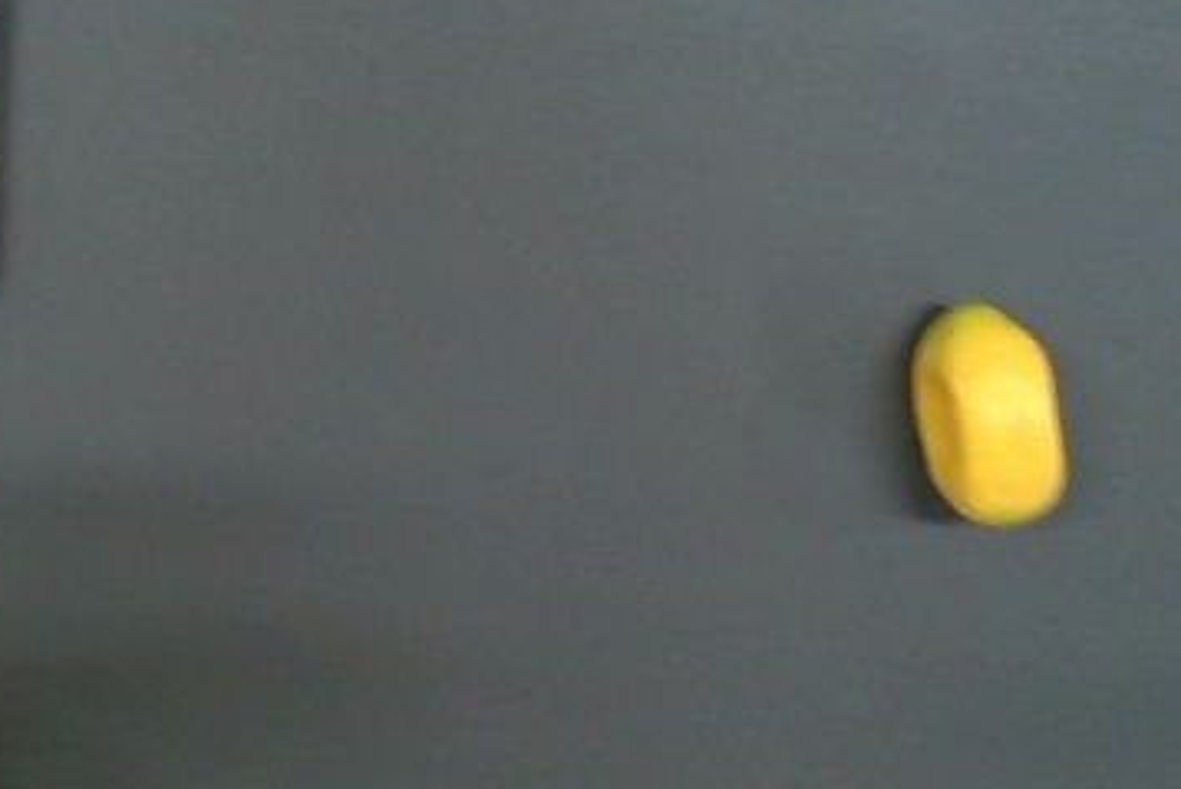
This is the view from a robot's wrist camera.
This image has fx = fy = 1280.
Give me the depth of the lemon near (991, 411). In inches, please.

It's 18.0 inches away.

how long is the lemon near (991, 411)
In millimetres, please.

Somewhere around 84 millimetres.

